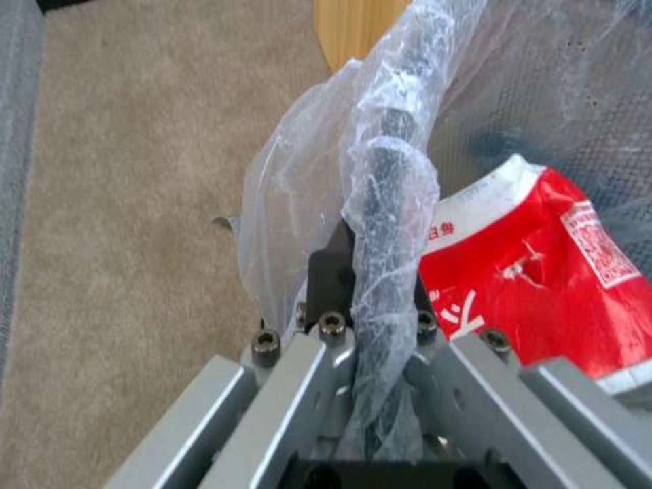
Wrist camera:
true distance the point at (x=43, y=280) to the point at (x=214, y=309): 24.4 cm
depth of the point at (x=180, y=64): 64.1 cm
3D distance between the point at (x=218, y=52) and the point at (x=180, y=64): 7.5 cm
